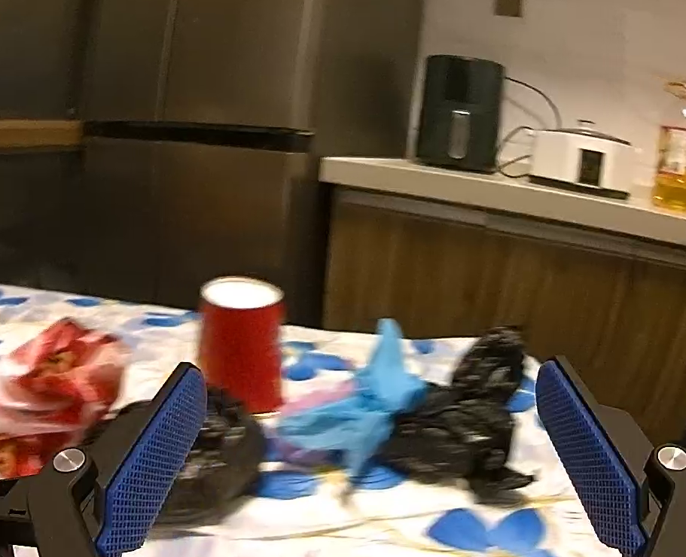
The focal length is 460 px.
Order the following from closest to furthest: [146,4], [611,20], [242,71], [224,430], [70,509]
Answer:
[70,509] < [224,430] < [242,71] < [146,4] < [611,20]

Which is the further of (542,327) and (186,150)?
(186,150)

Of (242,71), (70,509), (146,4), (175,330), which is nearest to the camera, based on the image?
(70,509)

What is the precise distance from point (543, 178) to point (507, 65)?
45.4cm

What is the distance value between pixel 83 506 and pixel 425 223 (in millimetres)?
847

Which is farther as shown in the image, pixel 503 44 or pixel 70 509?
pixel 503 44

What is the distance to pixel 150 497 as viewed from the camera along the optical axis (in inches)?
3.19

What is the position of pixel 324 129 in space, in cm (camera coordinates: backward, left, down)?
(-90.4, 3.9, -30.3)

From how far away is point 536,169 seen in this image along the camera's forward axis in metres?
1.020

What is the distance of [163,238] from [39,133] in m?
0.508

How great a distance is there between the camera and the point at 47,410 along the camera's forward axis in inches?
7.45

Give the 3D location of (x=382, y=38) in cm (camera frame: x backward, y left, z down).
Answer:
(-104.3, -9.5, -60.3)

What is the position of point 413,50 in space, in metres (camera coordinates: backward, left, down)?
(-1.263, -0.207, -0.691)

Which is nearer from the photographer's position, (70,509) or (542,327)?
(70,509)

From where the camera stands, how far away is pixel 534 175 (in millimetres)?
1026

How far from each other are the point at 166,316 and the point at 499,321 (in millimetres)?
632

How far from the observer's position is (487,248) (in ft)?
2.735

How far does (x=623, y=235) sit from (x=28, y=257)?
58.00 inches

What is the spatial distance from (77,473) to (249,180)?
840mm

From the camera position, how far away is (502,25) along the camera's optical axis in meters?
1.190

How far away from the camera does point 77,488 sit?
0.067 meters

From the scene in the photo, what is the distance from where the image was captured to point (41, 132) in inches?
39.73

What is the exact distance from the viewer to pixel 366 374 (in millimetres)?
291
